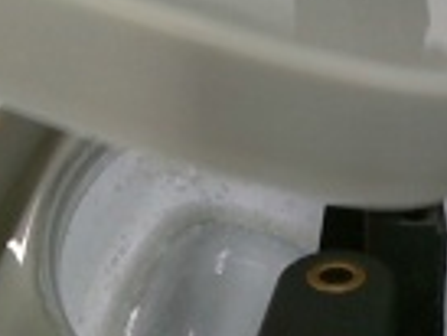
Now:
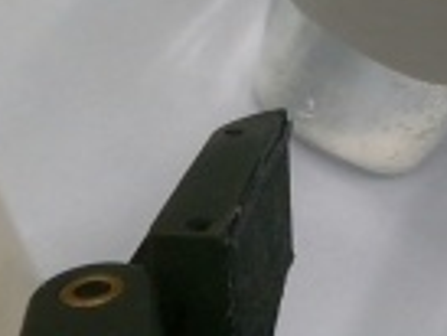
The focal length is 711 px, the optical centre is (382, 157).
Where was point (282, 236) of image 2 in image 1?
on the gripper
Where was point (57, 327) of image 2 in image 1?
on the gripper
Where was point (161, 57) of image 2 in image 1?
out of view
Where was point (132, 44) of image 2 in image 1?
out of view
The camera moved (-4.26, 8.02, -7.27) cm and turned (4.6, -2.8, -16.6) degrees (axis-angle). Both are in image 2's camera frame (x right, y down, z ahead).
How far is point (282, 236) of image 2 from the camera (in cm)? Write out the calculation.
Same point in image 1: it moves with the camera, so can't triangulate
Depth by eye ≈ 9.9 cm
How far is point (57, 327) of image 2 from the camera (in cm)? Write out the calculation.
Same point in image 1: it moves with the camera, so can't triangulate
Depth by eye ≈ 6.6 cm
